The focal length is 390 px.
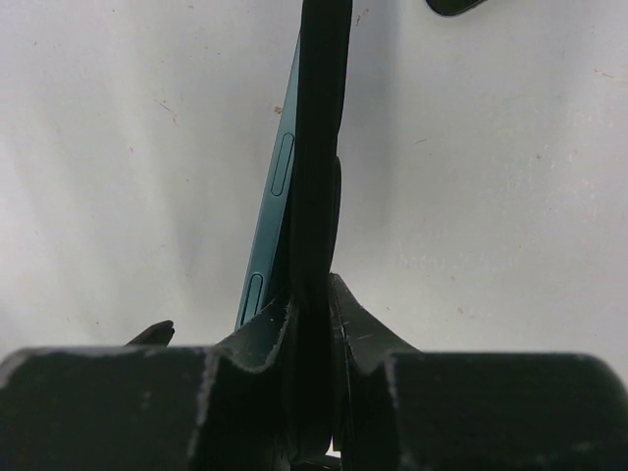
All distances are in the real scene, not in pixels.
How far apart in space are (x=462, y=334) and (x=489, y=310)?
0.85 inches

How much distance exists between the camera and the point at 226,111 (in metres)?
0.219

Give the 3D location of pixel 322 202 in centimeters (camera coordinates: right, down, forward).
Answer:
(0.1, -1.0, 11.4)

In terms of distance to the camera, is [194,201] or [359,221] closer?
[359,221]

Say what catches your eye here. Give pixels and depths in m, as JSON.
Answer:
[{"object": "phone case", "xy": [322, 98], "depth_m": 0.109}]

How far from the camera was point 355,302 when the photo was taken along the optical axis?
0.110 m

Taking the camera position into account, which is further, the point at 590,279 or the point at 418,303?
the point at 418,303

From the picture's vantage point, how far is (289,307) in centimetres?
10.6

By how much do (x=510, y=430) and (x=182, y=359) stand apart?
0.094 feet

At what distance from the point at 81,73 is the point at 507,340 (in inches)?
11.96

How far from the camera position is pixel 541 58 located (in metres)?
0.164

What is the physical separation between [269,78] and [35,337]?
0.339m

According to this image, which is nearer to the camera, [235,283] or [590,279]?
[590,279]

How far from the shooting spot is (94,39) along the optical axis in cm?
22.8

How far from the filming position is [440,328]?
0.227m

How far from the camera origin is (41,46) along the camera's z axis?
241mm

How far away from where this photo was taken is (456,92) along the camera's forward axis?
0.179 meters

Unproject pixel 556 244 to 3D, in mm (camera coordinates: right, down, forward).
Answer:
(119, 4, 191)
